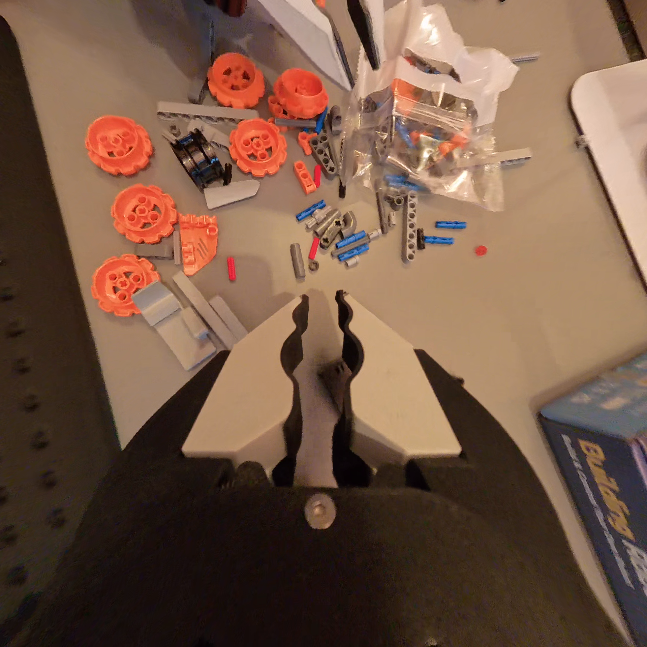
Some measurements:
The range from the camera to the spot at 4,136 is 16.8 centimetres.
The distance between the lens and the spot at 331,438 is 19.0 centimetres.
The picture puts the spot at 572,109 at a depth of 24.2 centimetres.
From the lens, the spot at 16,420 is about 15.1 centimetres away.
Of the spot at 101,281 and the spot at 499,61, the one sitting further away is the spot at 499,61.
The distance of the spot at 499,61 from the spot at 4,136 is about 33.7 centimetres.
